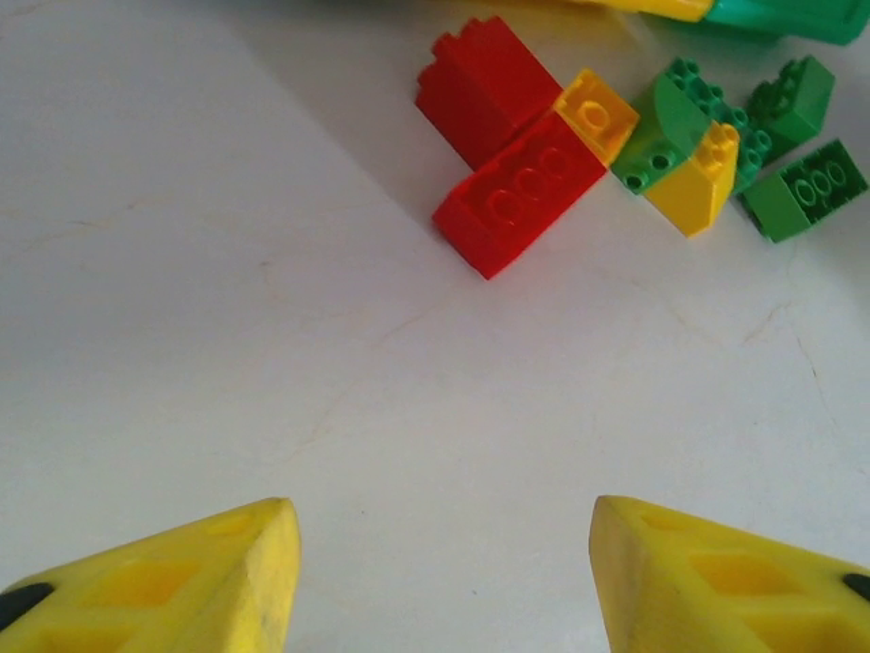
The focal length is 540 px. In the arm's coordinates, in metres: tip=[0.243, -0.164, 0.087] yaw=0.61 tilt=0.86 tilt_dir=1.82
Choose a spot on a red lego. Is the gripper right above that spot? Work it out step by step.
Red lego: pixel (484, 89)
Going straight down, the gripper lands at: (349, 521)
Offset right in the picture ≈ 0.032 m
Offset up in the picture ≈ 0.140 m
Picture right, in the arm's axes = (cos(yaw), sin(yaw)) = (cos(0.61), sin(0.61)) = (0.820, 0.573)
Picture up, in the arm's axes = (-sin(yaw), cos(yaw)) = (-0.573, 0.820)
Move = offset right · picture right + offset up · picture up = 0.032 · (0.820, 0.573) + 0.140 · (-0.573, 0.820) = (-0.054, 0.133) m
New position = tip + move = (0.243, -0.164) + (-0.054, 0.133) = (0.189, -0.031) m
Length of the move = √((-0.054)² + 0.133²) = 0.144 m
Lined up (within 0.02 m)? 0.144 ≥ 0.02, so no
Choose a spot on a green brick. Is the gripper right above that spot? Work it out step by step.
Green brick: pixel (798, 196)
Going straight down, the gripper lands at: (349, 521)
Offset right in the picture ≈ 0.201 m
Offset up in the picture ≈ 0.141 m
Picture right, in the arm's axes = (cos(yaw), sin(yaw)) = (cos(0.61), sin(0.61)) = (0.820, 0.573)
Picture up, in the arm's axes = (-sin(yaw), cos(yaw)) = (-0.573, 0.820)
Move = offset right · picture right + offset up · picture up = 0.201 · (0.820, 0.573) + 0.141 · (-0.573, 0.820) = (0.084, 0.231) m
New position = tip + move = (0.243, -0.164) + (0.084, 0.231) = (0.327, 0.067) m
Length of the move = √(0.084² + 0.231²) = 0.246 m
Lined up (within 0.02 m)? 0.246 ≥ 0.02, so no
